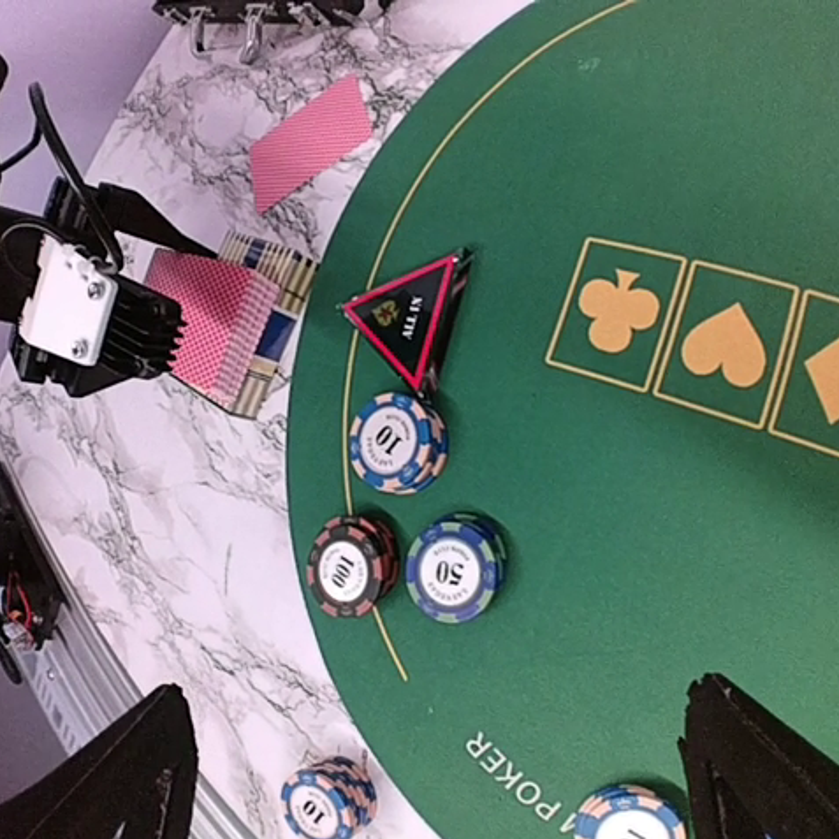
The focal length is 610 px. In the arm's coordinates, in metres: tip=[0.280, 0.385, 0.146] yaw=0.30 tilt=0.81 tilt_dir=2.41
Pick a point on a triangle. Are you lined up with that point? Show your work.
Triangle: pixel (405, 315)
Going straight down, the gripper lands at: (611, 624)
Gap right in the image: about -0.079 m
Gap up in the image: about 0.130 m
Image right, in the arm's axes = (cos(yaw), sin(yaw)) = (cos(0.30), sin(0.30)) = (0.955, 0.296)
Image up, in the arm's axes = (-sin(yaw), cos(yaw)) = (-0.296, 0.955)
Move = gap right * image right + gap up * image up = -0.079 * (0.955, 0.296) + 0.130 * (-0.296, 0.955) = (-0.114, 0.101) m
New position = tip + move = (0.280, 0.385) + (-0.114, 0.101) = (0.166, 0.486) m
Distance to move = sqrt((-0.114)^2 + 0.101^2) = 0.152 m
Lined up (within 0.02 m)? 0.152 >= 0.02, so no
